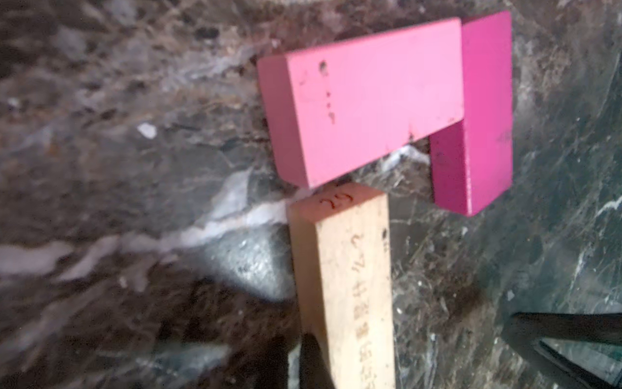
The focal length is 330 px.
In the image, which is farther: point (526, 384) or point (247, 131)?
point (526, 384)

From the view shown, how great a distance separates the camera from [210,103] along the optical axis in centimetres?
7.2

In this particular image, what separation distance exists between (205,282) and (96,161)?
37 mm

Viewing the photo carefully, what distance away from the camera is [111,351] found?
0.238 feet

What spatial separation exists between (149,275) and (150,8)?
0.05 meters

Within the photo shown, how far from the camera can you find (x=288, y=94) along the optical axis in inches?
2.72

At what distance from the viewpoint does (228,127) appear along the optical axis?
0.08 m

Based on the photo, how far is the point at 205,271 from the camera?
81mm

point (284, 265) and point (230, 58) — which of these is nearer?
point (230, 58)

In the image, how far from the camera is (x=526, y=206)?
0.588 ft

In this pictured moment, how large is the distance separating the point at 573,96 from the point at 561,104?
1.5cm

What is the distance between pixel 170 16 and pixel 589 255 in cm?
30.8

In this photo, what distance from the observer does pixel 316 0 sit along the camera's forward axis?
82 millimetres

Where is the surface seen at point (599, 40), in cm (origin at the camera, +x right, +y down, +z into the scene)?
(16.4, -8.3, 19.2)

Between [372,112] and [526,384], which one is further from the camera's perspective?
[526,384]

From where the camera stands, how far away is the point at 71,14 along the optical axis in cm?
5.4

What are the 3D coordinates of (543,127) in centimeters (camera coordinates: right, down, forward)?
(11.8, -3.3, 17.2)
